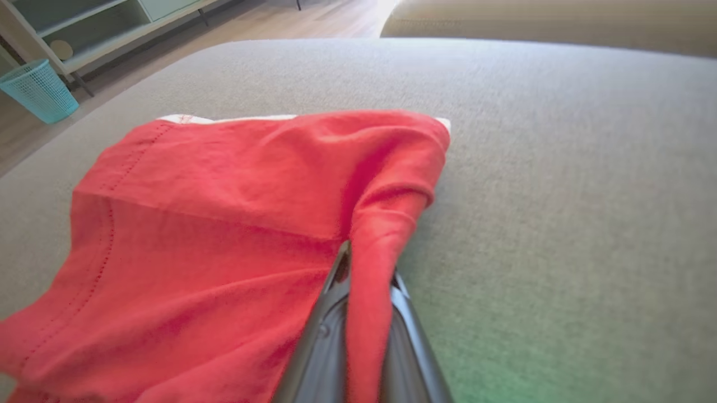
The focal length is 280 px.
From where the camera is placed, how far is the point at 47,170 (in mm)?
270

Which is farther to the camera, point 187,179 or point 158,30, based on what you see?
point 158,30

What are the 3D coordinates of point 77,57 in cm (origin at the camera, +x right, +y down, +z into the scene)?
(-160.8, -82.2, 150.1)

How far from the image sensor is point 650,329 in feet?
0.318

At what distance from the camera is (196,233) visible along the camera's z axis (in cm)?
12.0

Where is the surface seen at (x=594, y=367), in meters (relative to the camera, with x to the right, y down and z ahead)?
(0.083, 0.059, 0.093)

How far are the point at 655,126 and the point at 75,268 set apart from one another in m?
0.327

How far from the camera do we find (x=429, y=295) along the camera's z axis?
0.389 ft

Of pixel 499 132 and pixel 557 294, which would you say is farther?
pixel 499 132

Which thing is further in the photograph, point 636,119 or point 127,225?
point 636,119

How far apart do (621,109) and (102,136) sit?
45.8 centimetres

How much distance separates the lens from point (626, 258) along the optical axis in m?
0.114

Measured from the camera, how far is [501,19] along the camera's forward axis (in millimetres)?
437

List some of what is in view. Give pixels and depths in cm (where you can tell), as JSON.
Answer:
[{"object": "teal bin", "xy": [40, 89]}, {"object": "garment", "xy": [213, 223], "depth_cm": 11.9}]

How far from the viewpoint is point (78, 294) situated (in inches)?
4.69

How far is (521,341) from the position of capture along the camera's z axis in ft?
0.336

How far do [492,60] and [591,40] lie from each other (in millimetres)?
272

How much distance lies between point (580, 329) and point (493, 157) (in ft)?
0.320
